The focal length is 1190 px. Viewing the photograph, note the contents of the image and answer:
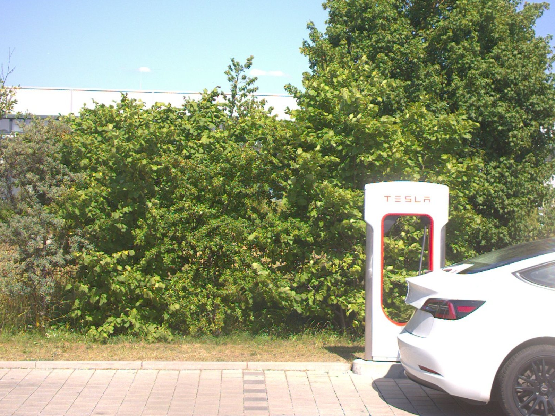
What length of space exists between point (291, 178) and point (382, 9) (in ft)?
13.6

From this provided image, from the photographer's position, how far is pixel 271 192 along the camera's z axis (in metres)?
13.6

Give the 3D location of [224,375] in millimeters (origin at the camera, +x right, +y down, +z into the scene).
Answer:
(-489, 1550, 11039)

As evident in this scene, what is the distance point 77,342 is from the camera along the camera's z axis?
13.2 meters

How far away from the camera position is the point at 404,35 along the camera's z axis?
16.1 meters

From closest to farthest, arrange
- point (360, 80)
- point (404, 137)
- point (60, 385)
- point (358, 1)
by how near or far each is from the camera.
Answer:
point (60, 385) → point (404, 137) → point (360, 80) → point (358, 1)

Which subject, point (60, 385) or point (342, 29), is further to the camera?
point (342, 29)

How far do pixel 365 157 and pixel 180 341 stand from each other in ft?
9.50

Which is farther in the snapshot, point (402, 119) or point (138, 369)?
point (402, 119)

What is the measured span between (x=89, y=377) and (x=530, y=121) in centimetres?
752

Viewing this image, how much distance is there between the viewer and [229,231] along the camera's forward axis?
13.3 m

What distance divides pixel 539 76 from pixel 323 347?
5099 mm

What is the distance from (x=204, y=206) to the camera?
1376 cm

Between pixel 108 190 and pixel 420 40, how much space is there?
572 cm

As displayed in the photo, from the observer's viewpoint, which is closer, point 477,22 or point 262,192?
point 262,192

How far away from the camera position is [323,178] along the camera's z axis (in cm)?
1314

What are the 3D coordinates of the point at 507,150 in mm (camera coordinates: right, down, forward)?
(3224, -800, 16650)

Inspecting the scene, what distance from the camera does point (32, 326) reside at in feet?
46.0

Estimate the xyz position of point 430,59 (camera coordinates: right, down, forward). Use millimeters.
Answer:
(1993, -1929, 15467)

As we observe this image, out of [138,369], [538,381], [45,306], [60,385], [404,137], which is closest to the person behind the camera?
[538,381]

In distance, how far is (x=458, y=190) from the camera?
13.4 meters

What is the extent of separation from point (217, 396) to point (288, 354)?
7.79ft

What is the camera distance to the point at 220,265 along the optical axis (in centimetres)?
1379
